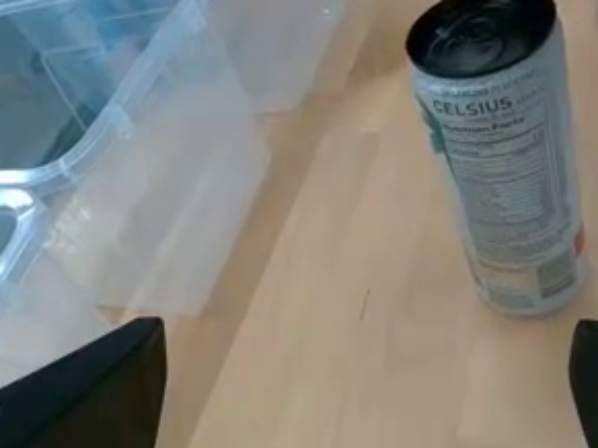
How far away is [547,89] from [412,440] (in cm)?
17.3

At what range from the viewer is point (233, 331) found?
1.308 feet

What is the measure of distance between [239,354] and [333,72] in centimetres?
25.6

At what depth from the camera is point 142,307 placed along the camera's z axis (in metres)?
0.382

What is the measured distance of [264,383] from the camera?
1.208 ft

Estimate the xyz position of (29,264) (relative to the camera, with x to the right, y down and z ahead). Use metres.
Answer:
(-0.118, 0.018, 0.288)

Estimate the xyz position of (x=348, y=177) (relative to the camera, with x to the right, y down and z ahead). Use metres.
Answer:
(0.033, -0.031, 0.451)

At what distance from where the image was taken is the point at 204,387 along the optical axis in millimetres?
380

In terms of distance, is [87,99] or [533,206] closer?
[533,206]

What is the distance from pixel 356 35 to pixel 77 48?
22.5 centimetres

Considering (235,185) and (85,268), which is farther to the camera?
(235,185)

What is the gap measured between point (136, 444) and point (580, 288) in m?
0.290

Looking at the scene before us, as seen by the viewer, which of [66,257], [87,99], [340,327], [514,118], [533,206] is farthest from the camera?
[87,99]

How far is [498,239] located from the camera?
0.970 feet

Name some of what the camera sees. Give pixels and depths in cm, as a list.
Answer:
- dark-topped can (506, 148): 25.6 cm

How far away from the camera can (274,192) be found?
1.538 feet

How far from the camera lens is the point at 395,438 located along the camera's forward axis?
0.321m

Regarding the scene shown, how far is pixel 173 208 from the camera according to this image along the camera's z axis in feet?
1.283
